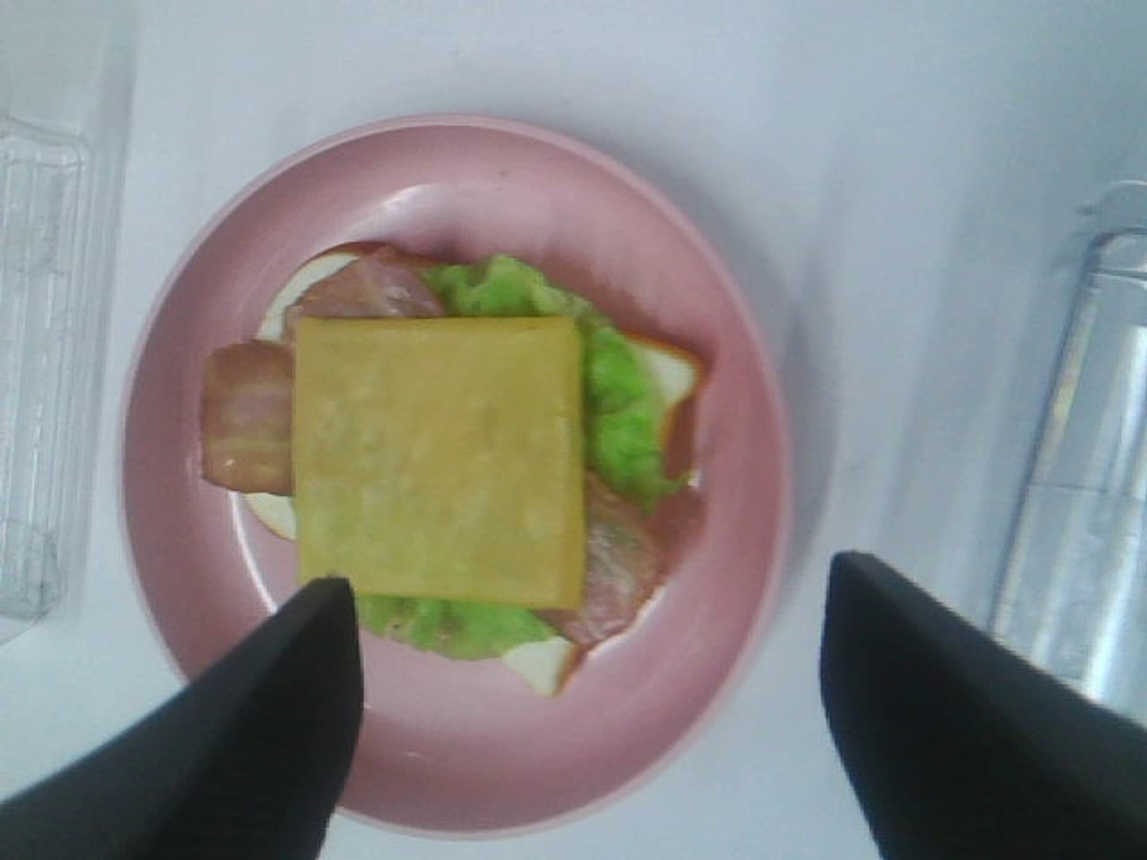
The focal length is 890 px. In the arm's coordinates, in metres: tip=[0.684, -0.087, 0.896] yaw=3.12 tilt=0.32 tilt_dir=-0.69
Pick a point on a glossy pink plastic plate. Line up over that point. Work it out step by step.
Glossy pink plastic plate: at (463, 753)
Going straight down, the gripper lands at: (685, 432)
Offset right in the image ~ -0.068 m
Offset up in the image ~ -0.108 m
Image right, in the arm's axes = (cos(yaw), sin(yaw)) = (cos(3.12), sin(3.12)) = (-1.000, 0.022)
Image up, in the arm's axes = (-sin(yaw), cos(yaw)) = (-0.022, -1.000)
Move = offset right * image right + offset up * image up = -0.068 * (-1.000, 0.022) + (-0.108) * (-0.022, -1.000) = (0.070, 0.107) m
Target = tip + move = (0.684, -0.087) + (0.070, 0.107) = (0.754, 0.020) m
Length of the move = sqrt(0.070**2 + 0.107**2) = 0.128 m
Already lined up (within 0.02 m)? 0.128 >= 0.02, so no
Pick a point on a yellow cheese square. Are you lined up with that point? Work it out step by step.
Yellow cheese square: at (436, 443)
Going straight down, the gripper lands at: (685, 432)
Offset right in the image ~ -0.068 m
Offset up in the image ~ -0.004 m
Image right, in the arm's axes = (cos(yaw), sin(yaw)) = (cos(3.12), sin(3.12)) = (-1.000, 0.022)
Image up, in the arm's axes = (-sin(yaw), cos(yaw)) = (-0.022, -1.000)
Move = offset right * image right + offset up * image up = -0.068 * (-1.000, 0.022) + (-0.004) * (-0.022, -1.000) = (0.068, 0.003) m
Target = tip + move = (0.684, -0.087) + (0.068, 0.003) = (0.752, -0.084) m
Length of the move = sqrt(0.068**2 + 0.003**2) = 0.068 m
Lined up (within 0.02 m)? 0.068 >= 0.02, so no
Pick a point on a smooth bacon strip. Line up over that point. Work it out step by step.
Smooth bacon strip: at (248, 377)
Going straight down, the gripper lands at: (685, 432)
Offset right in the image ~ -0.132 m
Offset up in the image ~ 0.010 m
Image right, in the arm's axes = (cos(yaw), sin(yaw)) = (cos(3.12), sin(3.12)) = (-1.000, 0.022)
Image up, in the arm's axes = (-sin(yaw), cos(yaw)) = (-0.022, -1.000)
Move = offset right * image right + offset up * image up = -0.132 * (-1.000, 0.022) + 0.010 * (-0.022, -1.000) = (0.132, -0.013) m
Target = tip + move = (0.684, -0.087) + (0.132, -0.013) = (0.816, -0.100) m
Length of the move = sqrt(0.132**2 + (-0.013)**2) = 0.133 m
Already lined up (within 0.02 m)? 0.133 >= 0.02, so no
